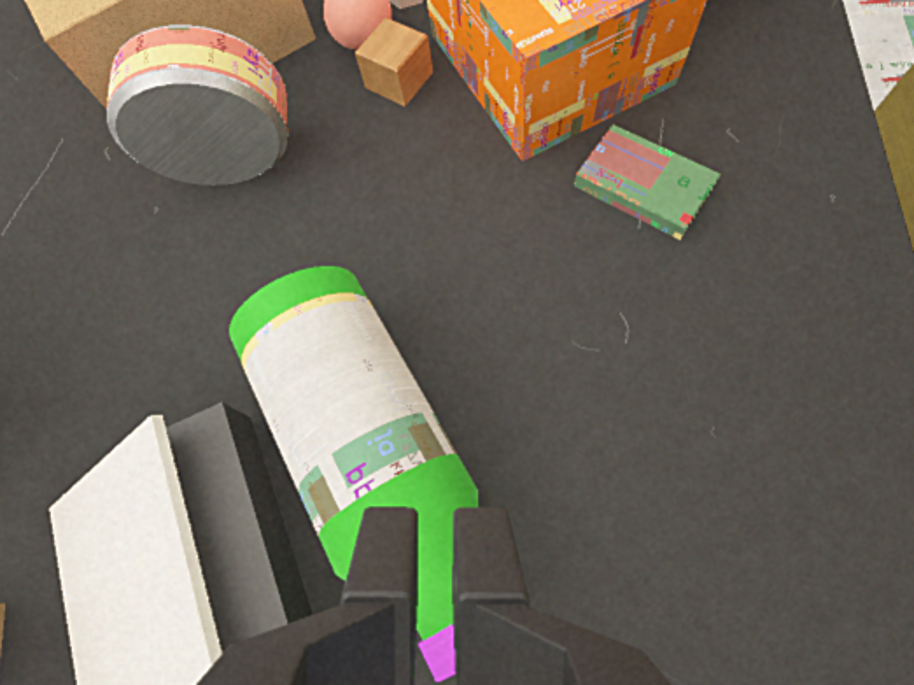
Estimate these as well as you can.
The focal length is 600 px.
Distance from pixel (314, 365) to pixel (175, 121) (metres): 0.149
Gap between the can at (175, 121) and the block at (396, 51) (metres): 0.045
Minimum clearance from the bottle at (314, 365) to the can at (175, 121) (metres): 0.091
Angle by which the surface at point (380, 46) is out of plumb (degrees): 90
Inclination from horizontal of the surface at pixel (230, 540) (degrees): 0
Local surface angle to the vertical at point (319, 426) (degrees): 74
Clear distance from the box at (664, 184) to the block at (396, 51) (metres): 0.110
